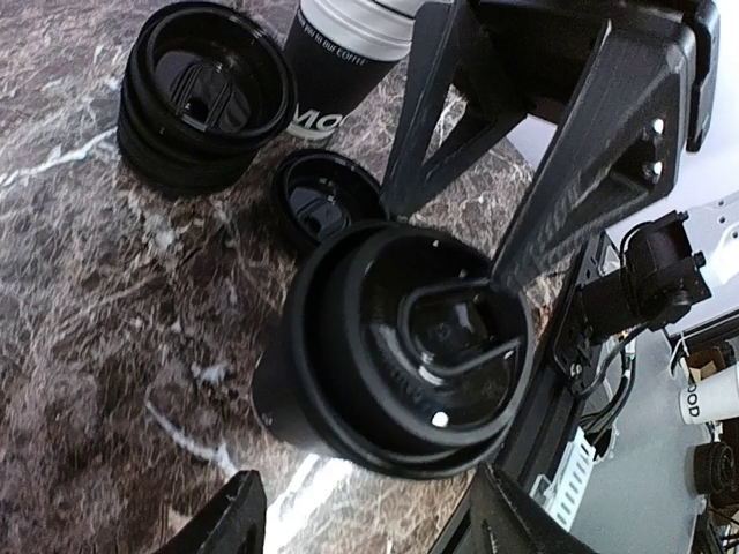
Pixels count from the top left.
Q: If I'm looking through this camera, how far away is the loose lid located at (x=329, y=196)?
[A] 6.2 inches [B] 10.6 inches [C] 18.3 inches [D] 3.6 inches
A: [B]
Q: From where this photo was taken, how far away is the white-rimmed dark cup located at (x=346, y=52)?
[A] 4.3 inches [B] 30.0 inches [C] 8.3 inches [D] 15.7 inches
A: [C]
Q: Judging by depth only, is pixel (x=464, y=129) nearer to the viewer than pixel (x=583, y=134)?
[A] Yes [B] No
A: [B]
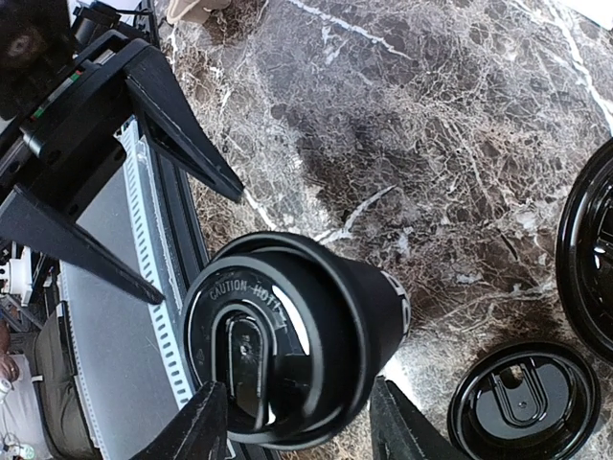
Q: If I'm looking through this camera, how far away is the coffee located at (x=316, y=326)?
[A] 3.8 inches [B] 1.8 inches
A: [A]
Q: From where this photo was taken, how far away is pixel (x=90, y=444)?
[A] 12.9 inches [B] 19.7 inches
A: [B]
Q: Judging by depth only, is pixel (x=327, y=411) nearer to the viewer than pixel (x=544, y=181)?
[A] No [B] Yes
A: [B]
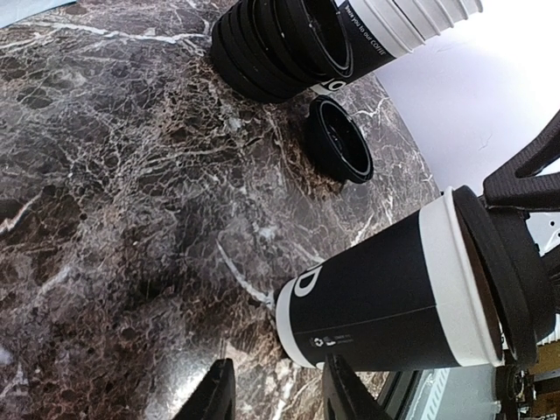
Q: If I'm looking through this camera, how far away is the marble table located at (x=115, y=175)?
[A] 2.7 inches [B] 5.3 inches [C] 0.7 inches [D] 1.4 inches
A: [B]
Q: From where this photo was taken, how far away is pixel (x=283, y=283)?
[A] 4.1 inches [B] 2.4 inches [C] 1.3 inches [D] 7.3 inches
A: [D]
Q: Judging by depth only, is pixel (x=60, y=167) nearer to the viewer than pixel (x=420, y=183)?
[A] No [B] Yes
A: [B]
